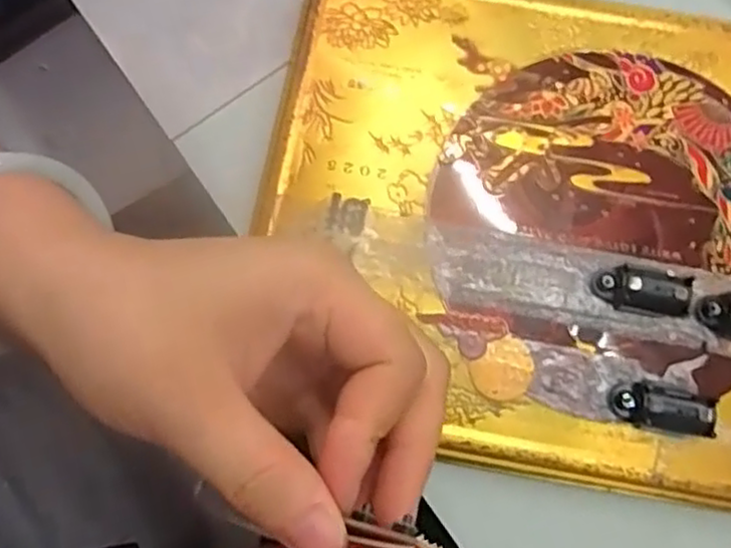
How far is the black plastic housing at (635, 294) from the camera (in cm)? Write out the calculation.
Edges: (591, 282), (691, 298)
True size ≈ 3.8 cm
Apparent size = √((691 − 591)² + (298 − 282)²) = 101 px
Focal length ≈ 700 px
Distance from the camera = focal length × true size ÷ apparent size = 700 × 3.8 ÷ 101 = 26.3 cm
